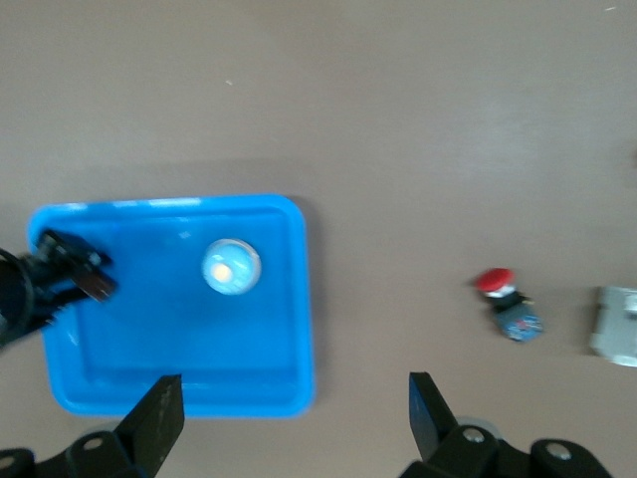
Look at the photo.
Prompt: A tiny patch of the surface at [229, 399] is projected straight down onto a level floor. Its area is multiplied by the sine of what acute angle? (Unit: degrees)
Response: 32°.

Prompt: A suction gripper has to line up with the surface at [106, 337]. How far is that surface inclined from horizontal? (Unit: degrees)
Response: 1°.

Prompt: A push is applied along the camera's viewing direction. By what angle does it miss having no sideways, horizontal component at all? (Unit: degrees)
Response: 10°.

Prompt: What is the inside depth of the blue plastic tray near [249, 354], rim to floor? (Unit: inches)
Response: 1 in.

